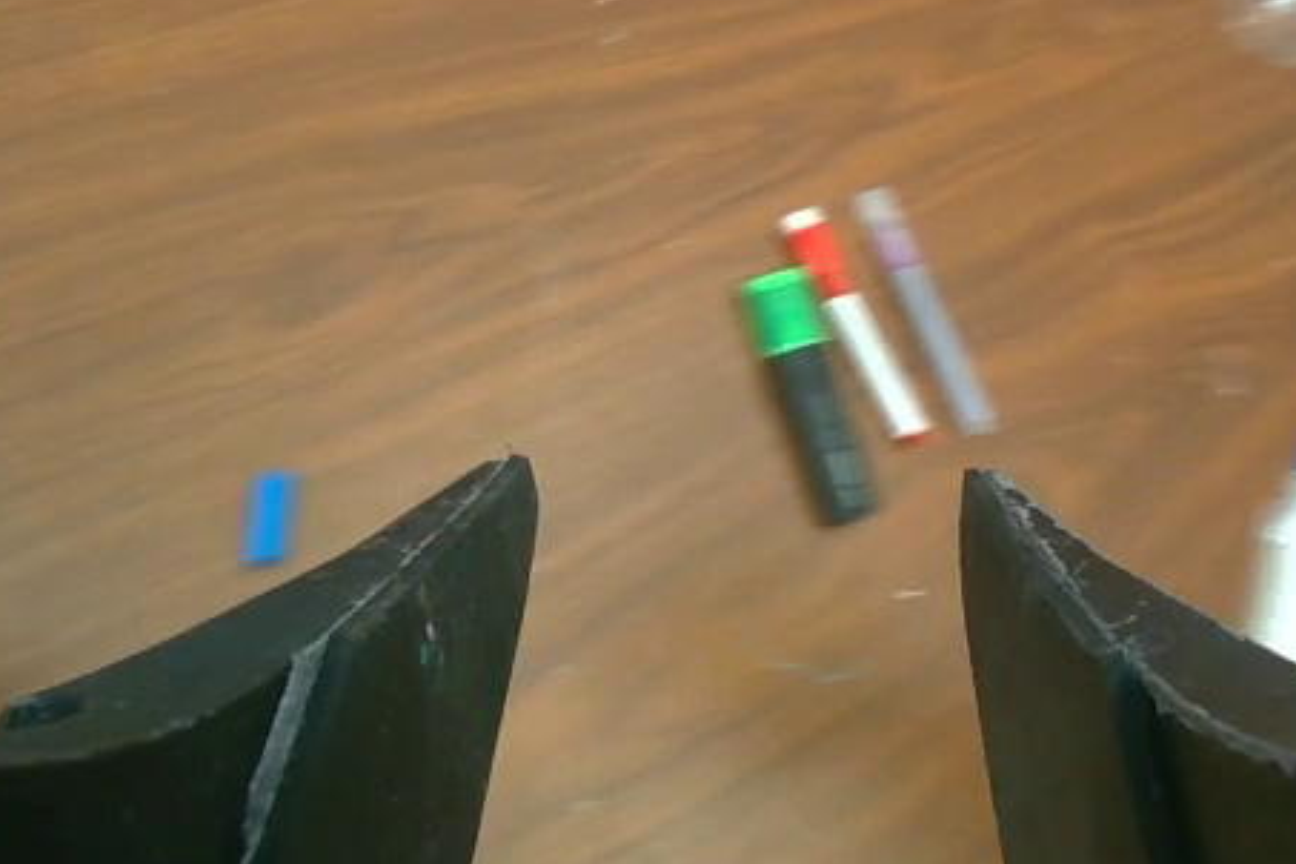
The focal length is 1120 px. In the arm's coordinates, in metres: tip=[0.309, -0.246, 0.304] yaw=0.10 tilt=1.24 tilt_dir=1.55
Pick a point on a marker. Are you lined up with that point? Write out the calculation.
Marker: pixel (782, 310)
Spot straight below the gripper: (490, 651)
Error right in the image ~ 0.102 m
Error up in the image ~ 0.137 m
Image right, in the arm's axes = (cos(yaw), sin(yaw)) = (cos(0.10), sin(0.10)) = (0.995, 0.100)
Image up, in the arm's axes = (-sin(yaw), cos(yaw)) = (-0.100, 0.995)
Move = error right * image right + error up * image up = 0.102 * (0.995, 0.100) + 0.137 * (-0.100, 0.995) = (0.088, 0.147) m
New position = tip + move = (0.309, -0.246) + (0.088, 0.147) = (0.397, -0.099) m
Distance to move = sqrt(0.088**2 + 0.147**2) = 0.171 m
Lined up (within 0.02 m)? 0.171 >= 0.02, so no
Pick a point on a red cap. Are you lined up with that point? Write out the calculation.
Red cap: pixel (808, 233)
Spot straight below the gripper: (490, 651)
Error right in the image ~ 0.114 m
Error up in the image ~ 0.175 m
Image right, in the arm's axes = (cos(yaw), sin(yaw)) = (cos(0.10), sin(0.10)) = (0.995, 0.100)
Image up, in the arm's axes = (-sin(yaw), cos(yaw)) = (-0.100, 0.995)
Move = error right * image right + error up * image up = 0.114 * (0.995, 0.100) + 0.175 * (-0.100, 0.995) = (0.096, 0.186) m
New position = tip + move = (0.309, -0.246) + (0.096, 0.186) = (0.405, -0.060) m
Distance to move = sqrt(0.096**2 + 0.186**2) = 0.209 m
Lined up (within 0.02 m)? 0.209 >= 0.02, so no
